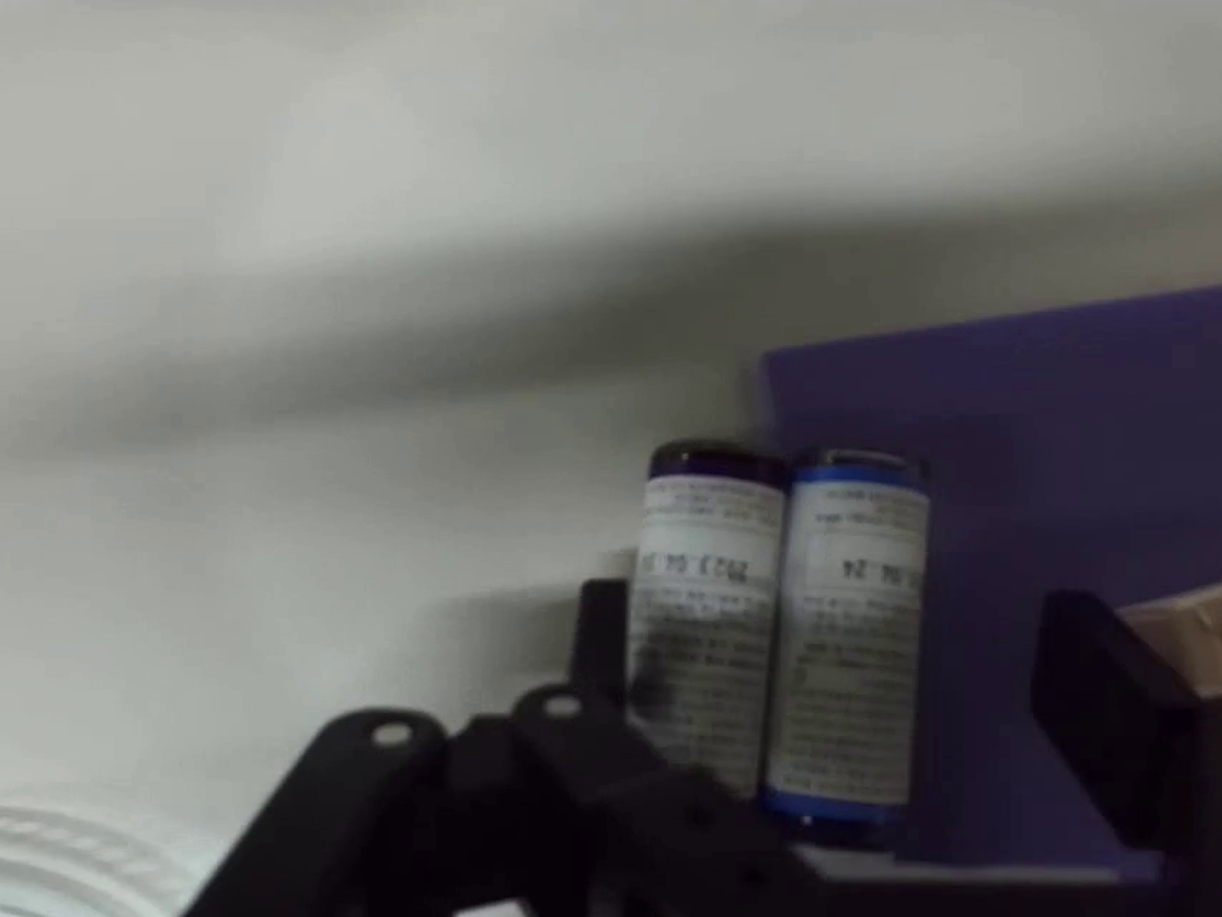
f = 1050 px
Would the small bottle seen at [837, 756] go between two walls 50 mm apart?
yes
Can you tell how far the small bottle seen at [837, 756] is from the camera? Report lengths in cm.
16.1 cm
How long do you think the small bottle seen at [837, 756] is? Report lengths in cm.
6.1 cm
